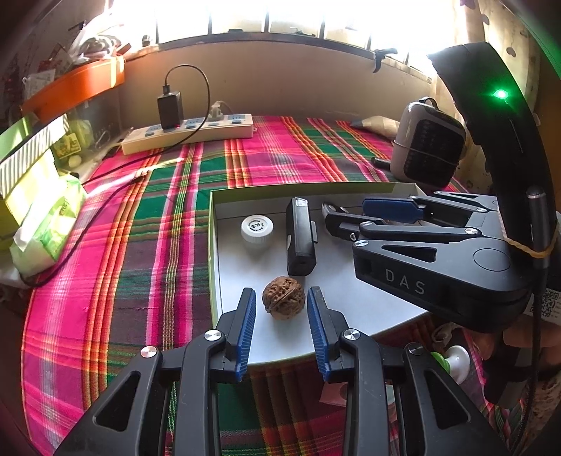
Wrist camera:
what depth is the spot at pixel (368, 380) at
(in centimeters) approx. 5.3cm
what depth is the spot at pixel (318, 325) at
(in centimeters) approx. 8.5cm
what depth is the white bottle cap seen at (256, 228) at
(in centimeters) approx. 17.5cm
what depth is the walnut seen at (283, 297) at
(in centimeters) approx. 13.1cm
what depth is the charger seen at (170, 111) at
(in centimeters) approx. 29.5cm
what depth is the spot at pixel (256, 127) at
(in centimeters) approx. 39.1cm
